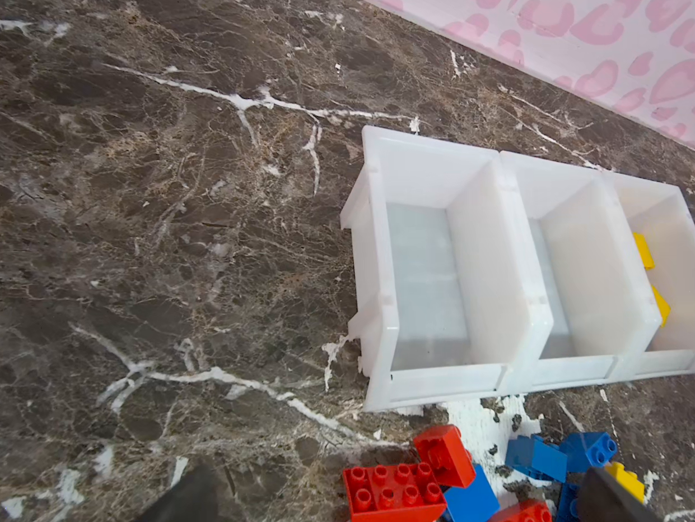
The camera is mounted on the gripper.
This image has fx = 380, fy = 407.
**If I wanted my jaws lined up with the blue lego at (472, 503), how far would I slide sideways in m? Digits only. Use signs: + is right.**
0.055

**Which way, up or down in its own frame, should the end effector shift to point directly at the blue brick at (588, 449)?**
down

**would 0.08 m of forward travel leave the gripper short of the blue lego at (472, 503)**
Yep

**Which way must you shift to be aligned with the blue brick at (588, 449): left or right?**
right

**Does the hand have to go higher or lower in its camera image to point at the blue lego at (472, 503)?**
down

